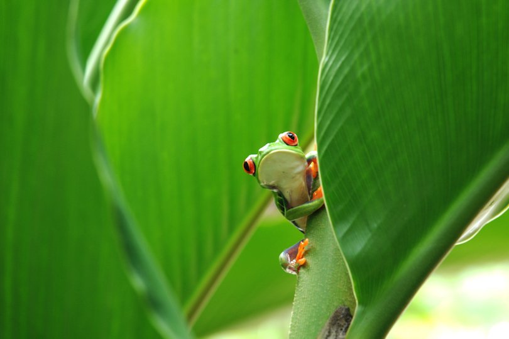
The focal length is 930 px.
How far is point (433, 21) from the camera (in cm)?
26.1
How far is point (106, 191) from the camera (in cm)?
24.7
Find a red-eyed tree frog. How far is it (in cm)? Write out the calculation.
Location: (288, 187)
Endpoints: (279, 134), (302, 265)
Apparent size = √((302 − 279)² + (265 − 134)²) = 133 px
True size ≈ 4.3 cm
Depth = focal length × true size ÷ apparent size = 930 × 4.3 ÷ 133 = 30.1 cm
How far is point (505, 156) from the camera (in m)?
0.27
